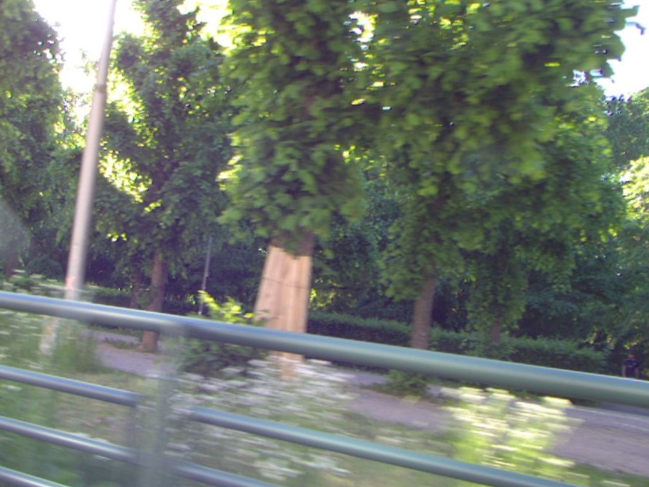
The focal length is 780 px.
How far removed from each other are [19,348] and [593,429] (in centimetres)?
1219

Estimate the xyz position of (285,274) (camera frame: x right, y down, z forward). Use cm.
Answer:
(-53, 38, 1012)

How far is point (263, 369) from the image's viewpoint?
971 centimetres

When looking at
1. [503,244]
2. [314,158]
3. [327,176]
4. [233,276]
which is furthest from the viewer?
[233,276]

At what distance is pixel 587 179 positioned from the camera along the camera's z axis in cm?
1594

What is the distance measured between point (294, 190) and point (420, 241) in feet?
22.5

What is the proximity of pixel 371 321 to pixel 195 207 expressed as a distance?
43.7 ft

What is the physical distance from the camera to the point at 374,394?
16001 mm

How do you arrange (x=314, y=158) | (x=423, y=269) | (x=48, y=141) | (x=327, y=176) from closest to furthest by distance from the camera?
1. (x=314, y=158)
2. (x=327, y=176)
3. (x=423, y=269)
4. (x=48, y=141)

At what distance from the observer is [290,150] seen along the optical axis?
9.59m

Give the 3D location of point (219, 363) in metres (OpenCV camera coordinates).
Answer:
(-1.29, 1.41, 9.48)

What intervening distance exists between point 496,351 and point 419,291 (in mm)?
7122

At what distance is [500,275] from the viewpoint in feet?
74.9

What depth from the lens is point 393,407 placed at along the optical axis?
567 inches

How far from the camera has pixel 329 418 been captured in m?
3.39

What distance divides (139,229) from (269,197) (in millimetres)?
9083

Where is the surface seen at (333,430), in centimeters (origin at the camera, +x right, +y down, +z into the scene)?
(3, 78, 342)

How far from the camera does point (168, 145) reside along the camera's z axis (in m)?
18.2

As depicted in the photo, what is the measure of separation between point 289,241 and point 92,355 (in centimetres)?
376

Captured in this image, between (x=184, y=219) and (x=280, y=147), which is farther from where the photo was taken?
(x=184, y=219)

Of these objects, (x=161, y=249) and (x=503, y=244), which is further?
(x=503, y=244)

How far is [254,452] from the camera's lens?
22.7 ft

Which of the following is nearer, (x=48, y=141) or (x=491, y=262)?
(x=48, y=141)
